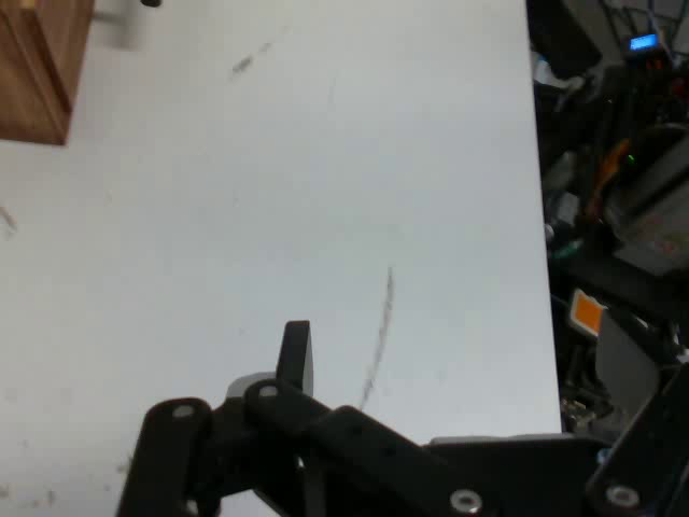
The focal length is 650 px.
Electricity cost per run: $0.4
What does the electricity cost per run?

The electricity costs $0.4 per run.

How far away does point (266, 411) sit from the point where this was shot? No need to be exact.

5 in

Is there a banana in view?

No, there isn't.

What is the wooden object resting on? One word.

Table

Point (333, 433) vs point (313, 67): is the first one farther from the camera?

No

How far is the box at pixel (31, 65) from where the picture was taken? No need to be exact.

15 in

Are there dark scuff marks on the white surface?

Yes, there are.

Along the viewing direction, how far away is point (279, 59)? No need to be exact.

20 in

